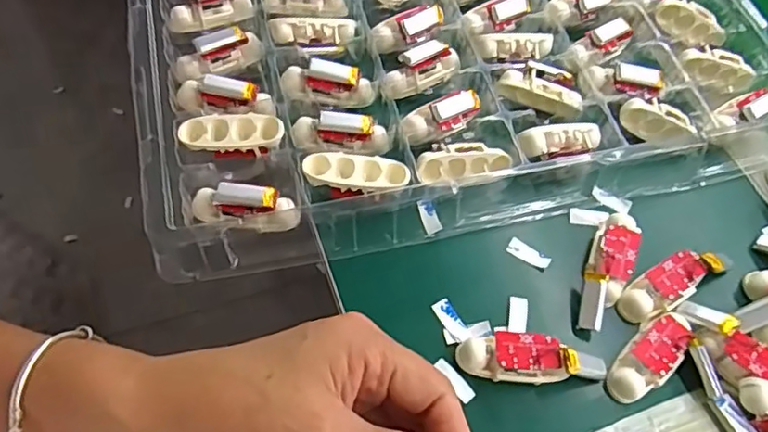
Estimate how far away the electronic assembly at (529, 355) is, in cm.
33.0
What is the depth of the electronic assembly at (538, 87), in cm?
41.8
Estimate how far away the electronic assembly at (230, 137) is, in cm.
38.2
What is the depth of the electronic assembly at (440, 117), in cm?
39.9
